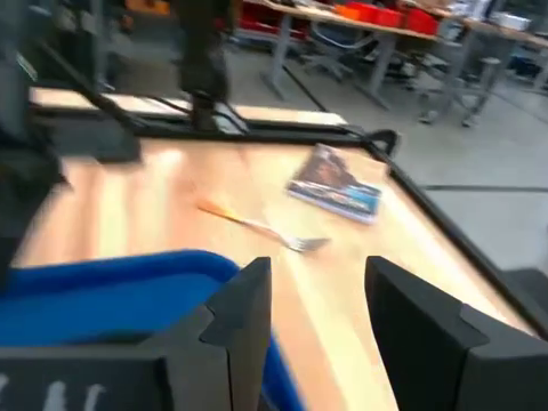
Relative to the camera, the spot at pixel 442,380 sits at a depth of 0.06 metres.
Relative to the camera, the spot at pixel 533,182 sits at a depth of 3.02 metres.
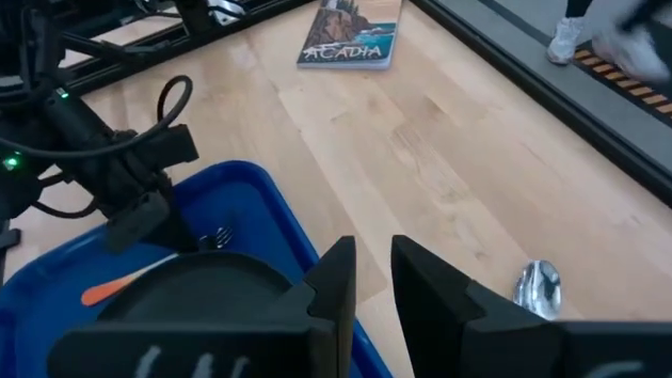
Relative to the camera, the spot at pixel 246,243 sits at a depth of 0.40 metres.
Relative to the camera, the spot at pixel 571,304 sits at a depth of 0.32 metres.
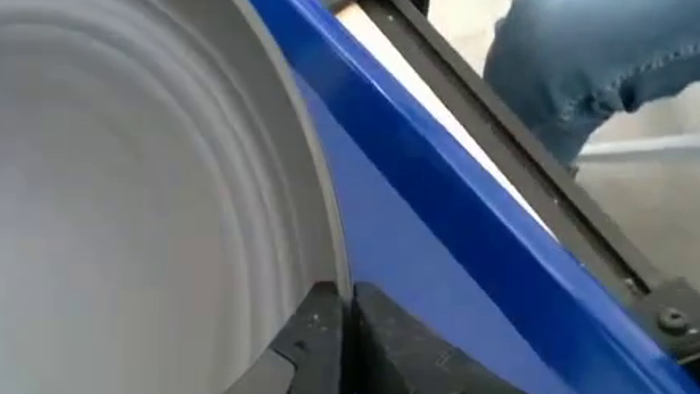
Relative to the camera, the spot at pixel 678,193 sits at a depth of 0.98 metres.
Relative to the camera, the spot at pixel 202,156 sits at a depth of 0.12 metres.
